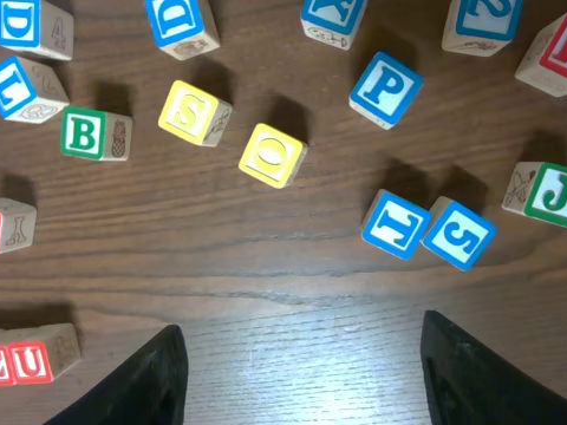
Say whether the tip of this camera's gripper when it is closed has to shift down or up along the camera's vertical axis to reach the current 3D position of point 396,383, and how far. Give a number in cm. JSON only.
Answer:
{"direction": "down", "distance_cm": 8.1}

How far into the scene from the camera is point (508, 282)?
236 millimetres

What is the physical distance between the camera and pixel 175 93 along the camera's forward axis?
226 millimetres

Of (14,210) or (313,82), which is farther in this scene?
(14,210)

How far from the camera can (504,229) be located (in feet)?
0.762

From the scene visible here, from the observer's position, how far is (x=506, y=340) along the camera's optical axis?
0.791ft

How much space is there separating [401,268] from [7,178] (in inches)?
11.44

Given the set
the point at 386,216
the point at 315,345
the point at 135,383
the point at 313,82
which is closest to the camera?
the point at 135,383

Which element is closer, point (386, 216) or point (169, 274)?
point (386, 216)

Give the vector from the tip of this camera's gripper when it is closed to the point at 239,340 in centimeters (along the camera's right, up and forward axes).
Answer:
(-3.3, -5.6, 17.8)

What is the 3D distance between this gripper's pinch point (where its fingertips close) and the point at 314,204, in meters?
0.162

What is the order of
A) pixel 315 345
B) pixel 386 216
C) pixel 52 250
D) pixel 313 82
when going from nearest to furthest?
pixel 386 216, pixel 313 82, pixel 315 345, pixel 52 250

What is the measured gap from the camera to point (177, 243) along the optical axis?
271 millimetres

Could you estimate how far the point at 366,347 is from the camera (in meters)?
0.257

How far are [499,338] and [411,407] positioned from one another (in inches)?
2.95

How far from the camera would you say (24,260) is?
29.4 centimetres

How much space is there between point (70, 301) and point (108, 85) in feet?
0.532

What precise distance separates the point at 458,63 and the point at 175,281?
0.768 ft

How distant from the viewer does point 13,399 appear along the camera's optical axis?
313 mm

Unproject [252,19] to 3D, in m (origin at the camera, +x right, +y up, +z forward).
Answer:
(-0.020, 0.123, 0.242)

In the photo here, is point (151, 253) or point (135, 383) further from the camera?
point (151, 253)

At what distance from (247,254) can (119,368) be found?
190mm

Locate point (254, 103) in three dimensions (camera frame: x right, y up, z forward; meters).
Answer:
(-0.019, 0.071, 0.249)

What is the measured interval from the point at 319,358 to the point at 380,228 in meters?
0.108

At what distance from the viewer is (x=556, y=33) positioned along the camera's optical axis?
0.188 meters

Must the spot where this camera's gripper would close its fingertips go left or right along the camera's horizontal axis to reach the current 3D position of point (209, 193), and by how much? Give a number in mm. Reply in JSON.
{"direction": "left", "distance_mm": 52}

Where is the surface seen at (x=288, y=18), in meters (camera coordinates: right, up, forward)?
(0.004, 0.122, 0.238)
